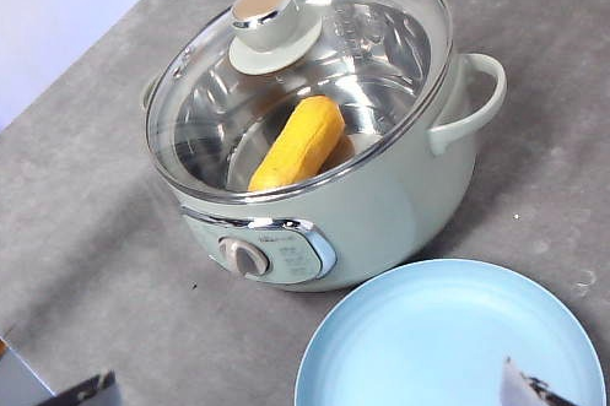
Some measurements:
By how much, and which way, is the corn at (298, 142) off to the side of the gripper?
left 0.5 in
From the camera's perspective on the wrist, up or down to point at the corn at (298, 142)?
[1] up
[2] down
[1] up
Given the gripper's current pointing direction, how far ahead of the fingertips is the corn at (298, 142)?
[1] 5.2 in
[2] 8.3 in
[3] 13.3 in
[3] 13.3 in
